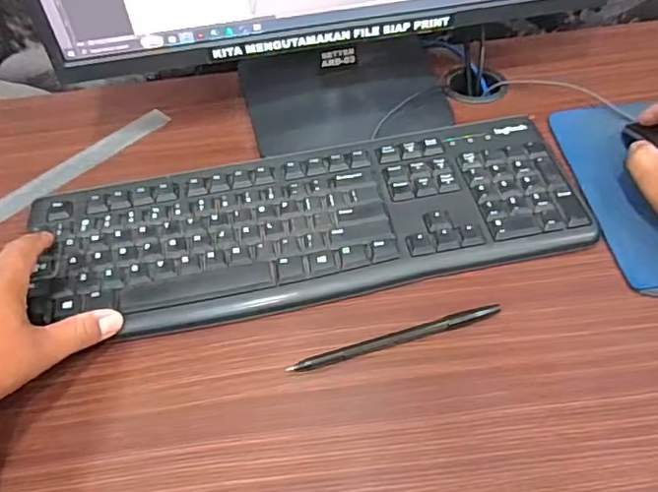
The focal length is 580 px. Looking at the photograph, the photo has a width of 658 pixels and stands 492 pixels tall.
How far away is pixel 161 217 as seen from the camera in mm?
462

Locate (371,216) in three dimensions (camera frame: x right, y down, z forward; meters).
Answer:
(0.033, -0.023, 0.448)

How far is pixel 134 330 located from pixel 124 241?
0.256ft

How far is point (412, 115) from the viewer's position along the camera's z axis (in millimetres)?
541

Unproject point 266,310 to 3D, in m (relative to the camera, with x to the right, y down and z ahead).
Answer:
(-0.045, 0.047, 0.415)

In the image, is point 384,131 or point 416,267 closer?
point 416,267

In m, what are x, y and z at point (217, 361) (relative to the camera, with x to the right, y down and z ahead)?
(-0.077, 0.080, 0.397)

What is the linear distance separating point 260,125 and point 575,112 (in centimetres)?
29.8

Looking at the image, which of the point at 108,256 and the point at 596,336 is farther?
the point at 108,256

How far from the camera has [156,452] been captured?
0.360m

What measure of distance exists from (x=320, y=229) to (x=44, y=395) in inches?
8.89

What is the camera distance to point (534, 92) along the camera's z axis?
570 mm

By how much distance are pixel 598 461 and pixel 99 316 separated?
0.330m

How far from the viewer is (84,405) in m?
0.383

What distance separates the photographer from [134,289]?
420mm

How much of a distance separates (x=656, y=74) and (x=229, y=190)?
1.443 feet

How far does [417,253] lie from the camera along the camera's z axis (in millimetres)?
427

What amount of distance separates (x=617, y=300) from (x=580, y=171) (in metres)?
0.133

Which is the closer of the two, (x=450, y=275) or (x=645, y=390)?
(x=645, y=390)

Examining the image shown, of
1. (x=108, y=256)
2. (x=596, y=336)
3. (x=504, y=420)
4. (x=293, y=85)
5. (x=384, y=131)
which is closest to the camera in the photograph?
(x=504, y=420)

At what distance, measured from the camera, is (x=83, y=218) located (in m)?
0.466

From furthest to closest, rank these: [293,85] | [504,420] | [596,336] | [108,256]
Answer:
[293,85], [108,256], [596,336], [504,420]

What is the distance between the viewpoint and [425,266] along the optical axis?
423 mm
